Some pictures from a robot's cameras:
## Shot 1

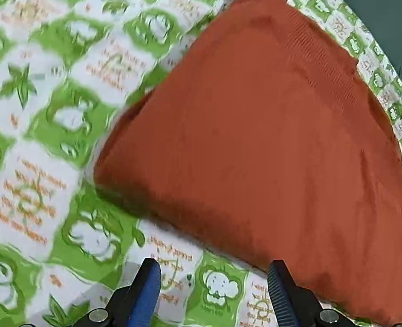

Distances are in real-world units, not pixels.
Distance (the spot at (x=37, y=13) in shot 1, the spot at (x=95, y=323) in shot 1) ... 18 centimetres
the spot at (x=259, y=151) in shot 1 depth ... 18 centimetres
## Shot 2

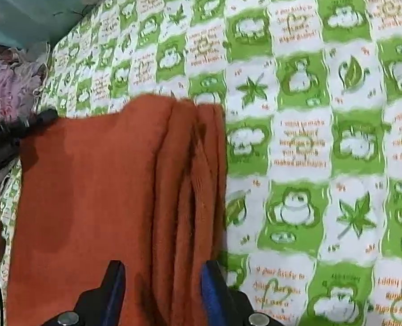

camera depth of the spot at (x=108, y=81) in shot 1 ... 15 centimetres
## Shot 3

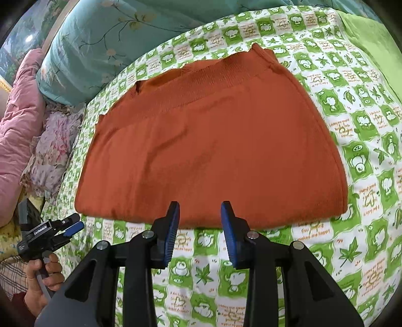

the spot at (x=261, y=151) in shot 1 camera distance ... 18 centimetres
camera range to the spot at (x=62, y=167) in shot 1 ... 12 centimetres
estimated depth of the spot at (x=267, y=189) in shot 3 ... 15 centimetres
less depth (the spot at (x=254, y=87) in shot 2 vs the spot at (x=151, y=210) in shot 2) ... The spot at (x=151, y=210) in shot 2
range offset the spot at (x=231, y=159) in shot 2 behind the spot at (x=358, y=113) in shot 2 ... 4 centimetres
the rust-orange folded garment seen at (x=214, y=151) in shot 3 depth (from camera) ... 20 centimetres
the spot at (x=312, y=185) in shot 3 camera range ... 12 centimetres
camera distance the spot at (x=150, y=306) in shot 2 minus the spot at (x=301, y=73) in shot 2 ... -5 centimetres
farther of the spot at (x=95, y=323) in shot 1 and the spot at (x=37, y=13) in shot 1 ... The spot at (x=37, y=13) in shot 1
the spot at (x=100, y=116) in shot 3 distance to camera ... 38 centimetres
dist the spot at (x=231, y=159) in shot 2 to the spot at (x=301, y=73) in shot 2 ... 8 centimetres
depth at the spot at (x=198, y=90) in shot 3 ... 26 centimetres
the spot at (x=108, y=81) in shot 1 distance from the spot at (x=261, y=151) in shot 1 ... 11 centimetres
